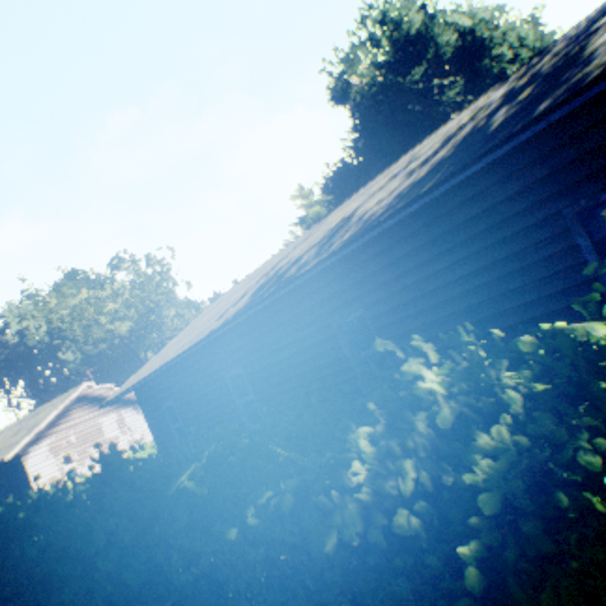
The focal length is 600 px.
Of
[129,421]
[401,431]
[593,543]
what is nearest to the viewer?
[593,543]

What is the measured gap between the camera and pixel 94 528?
4502 millimetres

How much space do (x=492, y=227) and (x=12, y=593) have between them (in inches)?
312

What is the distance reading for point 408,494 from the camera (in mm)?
2404

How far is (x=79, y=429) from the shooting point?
3162cm

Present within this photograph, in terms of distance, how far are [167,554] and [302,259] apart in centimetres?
837

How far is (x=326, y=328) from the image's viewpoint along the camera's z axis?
12.2m

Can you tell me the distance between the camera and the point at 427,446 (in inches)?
100

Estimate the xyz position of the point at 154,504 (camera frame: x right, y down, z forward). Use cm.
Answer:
(-108, 145, 419)

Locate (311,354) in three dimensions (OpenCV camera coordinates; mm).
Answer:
(98, 1103, 12855)

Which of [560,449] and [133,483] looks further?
[133,483]

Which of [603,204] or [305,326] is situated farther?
[603,204]

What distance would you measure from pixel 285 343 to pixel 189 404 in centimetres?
613

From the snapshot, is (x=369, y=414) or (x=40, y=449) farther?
(x=40, y=449)

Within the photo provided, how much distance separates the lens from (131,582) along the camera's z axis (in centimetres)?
429

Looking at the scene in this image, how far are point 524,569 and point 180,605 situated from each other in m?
2.98

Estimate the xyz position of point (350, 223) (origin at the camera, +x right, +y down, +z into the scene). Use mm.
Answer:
(792, -1437, 11191)

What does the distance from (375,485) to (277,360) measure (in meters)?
11.5

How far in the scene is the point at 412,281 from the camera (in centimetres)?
1024

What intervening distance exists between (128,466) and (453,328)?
637cm

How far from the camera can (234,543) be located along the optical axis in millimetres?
3623

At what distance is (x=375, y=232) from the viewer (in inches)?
348

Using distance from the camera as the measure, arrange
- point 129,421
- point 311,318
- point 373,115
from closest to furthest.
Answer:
1. point 311,318
2. point 129,421
3. point 373,115
